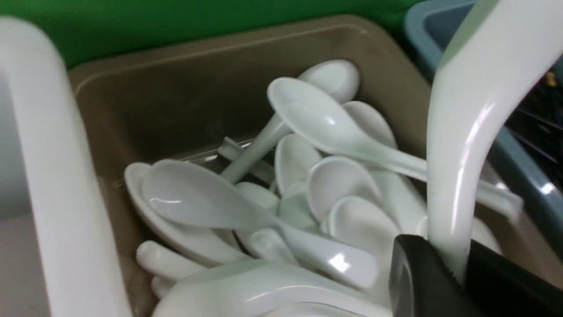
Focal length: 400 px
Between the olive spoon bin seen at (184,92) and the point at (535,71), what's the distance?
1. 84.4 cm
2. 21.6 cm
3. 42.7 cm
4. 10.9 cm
2
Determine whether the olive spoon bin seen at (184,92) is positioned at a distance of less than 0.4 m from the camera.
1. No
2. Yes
2
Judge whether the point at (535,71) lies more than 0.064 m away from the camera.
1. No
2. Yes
2
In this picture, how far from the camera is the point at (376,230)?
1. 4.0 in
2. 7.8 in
2
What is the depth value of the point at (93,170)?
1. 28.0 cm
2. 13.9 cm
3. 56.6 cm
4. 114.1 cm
2
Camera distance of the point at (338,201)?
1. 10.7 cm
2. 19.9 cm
2
